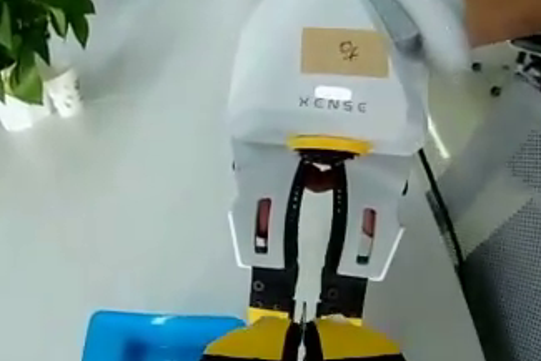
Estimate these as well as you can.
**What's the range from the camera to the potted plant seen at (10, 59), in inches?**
15.0 in.

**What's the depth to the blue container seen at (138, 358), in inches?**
9.2 in.

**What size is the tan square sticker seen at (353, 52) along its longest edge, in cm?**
2.5 cm.

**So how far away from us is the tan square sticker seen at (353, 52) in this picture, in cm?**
9.8 cm.

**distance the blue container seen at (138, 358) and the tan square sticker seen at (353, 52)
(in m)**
0.277 m.

